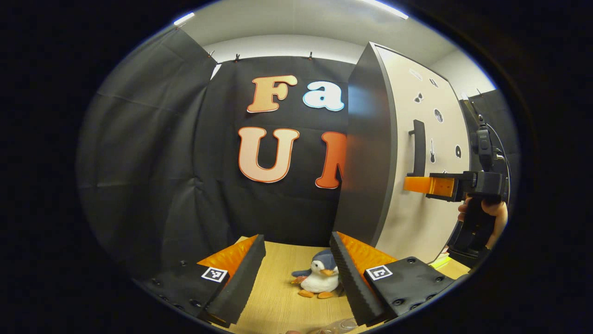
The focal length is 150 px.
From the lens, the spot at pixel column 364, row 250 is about 3.8 in away.
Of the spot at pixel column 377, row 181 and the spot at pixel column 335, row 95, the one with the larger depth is the spot at pixel column 335, row 95.
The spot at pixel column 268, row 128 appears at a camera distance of 29.2 in.
